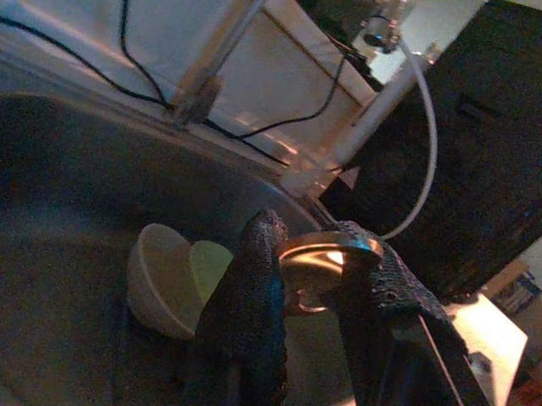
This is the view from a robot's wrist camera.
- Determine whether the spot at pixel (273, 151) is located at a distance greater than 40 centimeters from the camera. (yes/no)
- Yes.
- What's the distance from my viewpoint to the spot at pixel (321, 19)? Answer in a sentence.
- I'd say 55 centimeters.
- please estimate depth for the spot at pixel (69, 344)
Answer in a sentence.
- That's 34 centimeters.
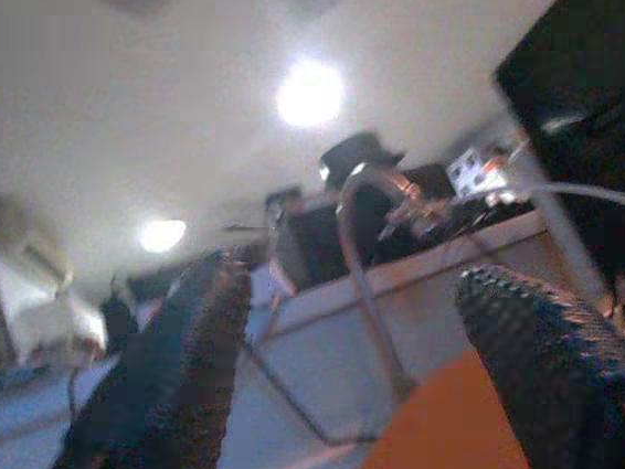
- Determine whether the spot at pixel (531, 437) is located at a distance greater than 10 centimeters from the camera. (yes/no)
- No.
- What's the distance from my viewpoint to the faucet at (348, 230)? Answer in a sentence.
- I'd say 60 centimeters.
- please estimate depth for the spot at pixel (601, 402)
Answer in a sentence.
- That's 6 centimeters.
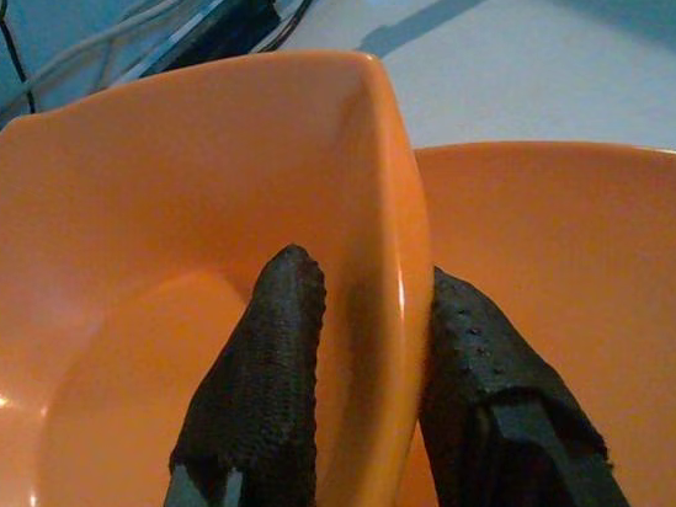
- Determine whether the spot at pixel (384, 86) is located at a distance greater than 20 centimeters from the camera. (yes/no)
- No.
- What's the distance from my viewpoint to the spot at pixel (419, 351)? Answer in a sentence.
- I'd say 8 centimeters.
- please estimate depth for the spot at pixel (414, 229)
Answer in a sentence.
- That's 9 centimeters.
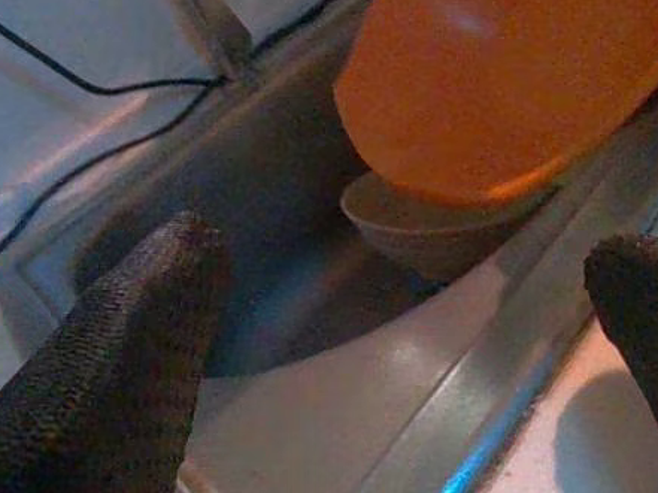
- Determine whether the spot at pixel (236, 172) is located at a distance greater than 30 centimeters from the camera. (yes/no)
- Yes.
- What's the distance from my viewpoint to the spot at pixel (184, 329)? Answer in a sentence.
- I'd say 8 centimeters.
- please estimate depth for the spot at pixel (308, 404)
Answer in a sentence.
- That's 17 centimeters.
